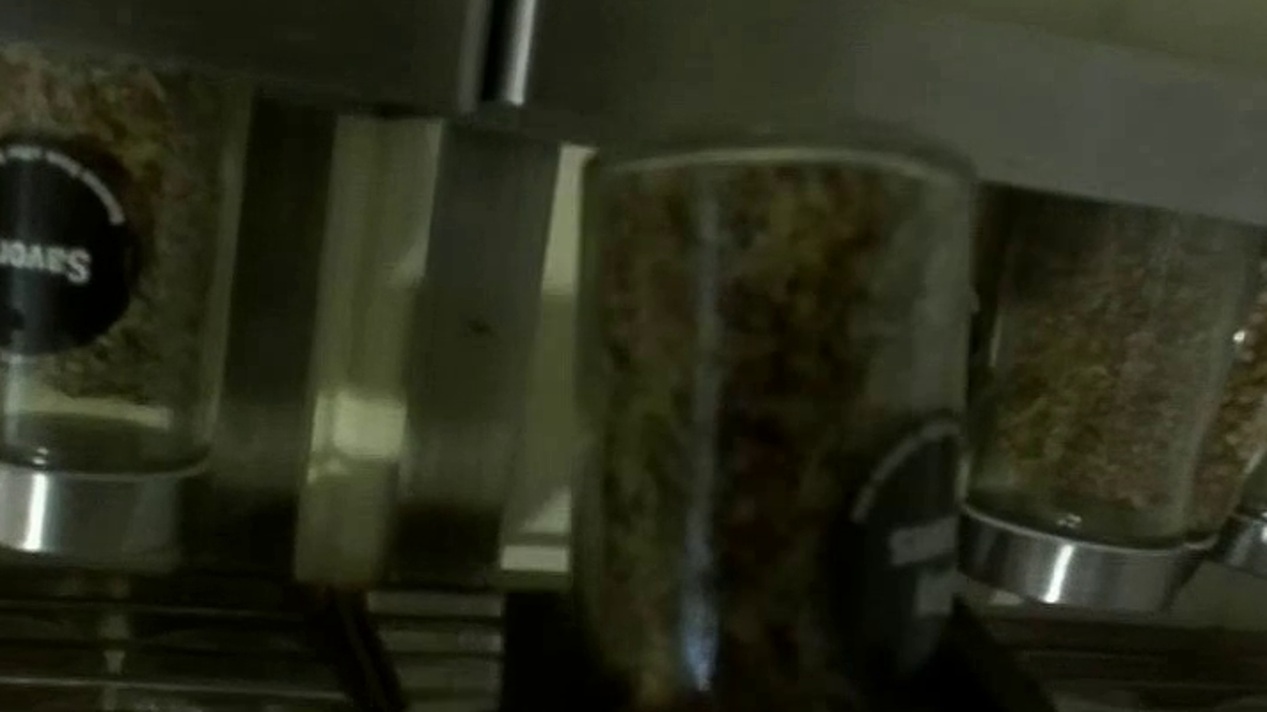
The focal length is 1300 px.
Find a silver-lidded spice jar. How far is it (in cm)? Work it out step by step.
Position in the image: (774, 249)
Edge pixels: (578, 511), (956, 523)
Span in pixels = √((956 − 578)² + (523 − 511)²) = 378 px
Physical span ≈ 4.2 cm
Depth = focal length × physical span / span in pixels = 1300 × 4.2 / 378 = 14.4 cm
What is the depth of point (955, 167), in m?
0.14
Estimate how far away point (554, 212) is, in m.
0.28
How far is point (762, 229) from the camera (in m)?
0.13
